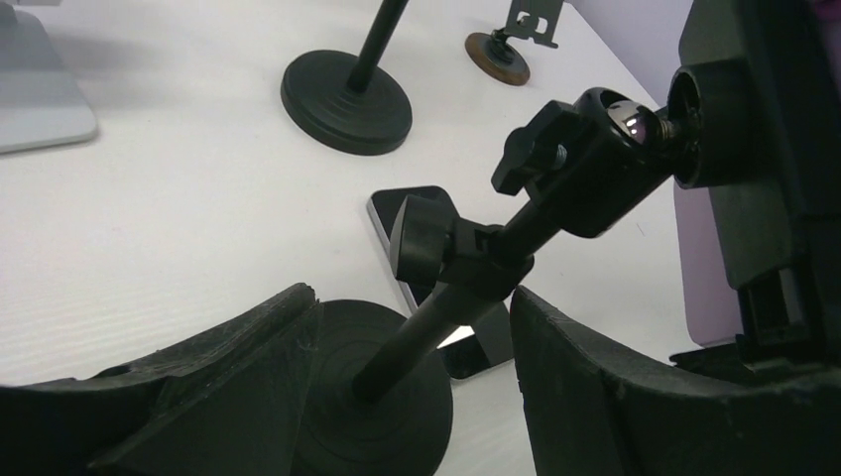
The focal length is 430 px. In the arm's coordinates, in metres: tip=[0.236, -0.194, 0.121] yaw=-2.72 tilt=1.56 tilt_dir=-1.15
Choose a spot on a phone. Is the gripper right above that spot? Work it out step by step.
Phone: at (477, 352)
Where the gripper would land: (412, 290)
Gap right in the picture ≈ 0.090 m
Gap up in the picture ≈ 0.037 m, ignoring height (the point only appears below the landing spot because of the viewpoint)
Picture right, in the arm's axes = (cos(yaw), sin(yaw)) = (cos(-2.72), sin(-2.72)) = (-0.912, -0.409)
Picture up, in the arm's axes = (-sin(yaw), cos(yaw)) = (0.409, -0.912)
Move = gap right × picture right + gap up × picture up = 0.090 × (-0.912, -0.409) + 0.037 × (0.409, -0.912) = (-0.067, -0.071) m
Target = tip + move = (0.236, -0.194) + (-0.067, -0.071) = (0.169, -0.265) m
Distance to move = √((-0.067)² + (-0.071)²) = 0.098 m
Lined up (within 0.02 m)? 0.098 ≥ 0.02, so no
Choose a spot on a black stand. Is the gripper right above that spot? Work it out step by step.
Black stand: at (345, 101)
Where the gripper would land: (412, 290)
Gap right in the picture ≈ -0.027 m
Gap up in the picture ≈ 0.221 m
Picture right, in the arm's axes = (cos(yaw), sin(yaw)) = (cos(-2.72), sin(-2.72)) = (-0.912, -0.409)
Picture up, in the arm's axes = (-sin(yaw), cos(yaw)) = (0.409, -0.912)
Move = gap right × picture right + gap up × picture up = -0.027 × (-0.912, -0.409) + 0.221 × (0.409, -0.912) = (0.115, -0.191) m
Target = tip + move = (0.236, -0.194) + (0.115, -0.191) = (0.351, -0.385) m
Distance to move = √(0.115² + (-0.191)²) = 0.223 m
Lined up (within 0.02 m)? 0.223 ≥ 0.02, so no
